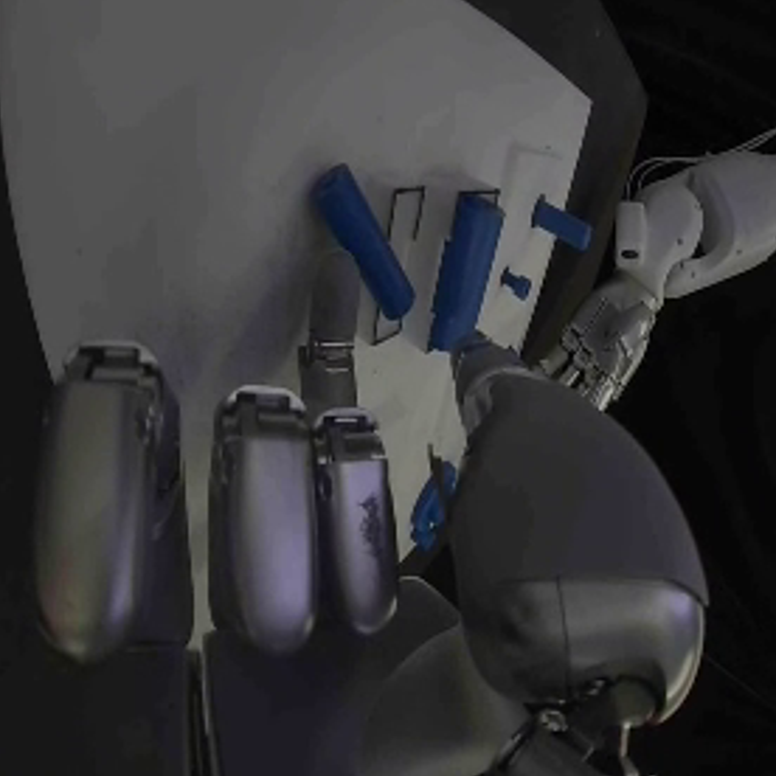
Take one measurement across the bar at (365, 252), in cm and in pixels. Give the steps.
Physical size ≈ 5.4 cm
Edges: (324, 175), (400, 316)
Apparent size = √((400 - 324)² + (316 - 175)²) = 160 px
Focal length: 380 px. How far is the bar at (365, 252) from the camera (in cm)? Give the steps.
Depth = focal length · physical size / apparent size = 380 · 5.4 / 160 = 12.8 cm
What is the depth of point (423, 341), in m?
0.191
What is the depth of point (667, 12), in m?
0.787
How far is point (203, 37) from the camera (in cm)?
7.6
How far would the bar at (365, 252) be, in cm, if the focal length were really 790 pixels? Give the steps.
Depth = focal length · physical size / apparent size = 790 · 5.4 / 160 = 26.7 cm
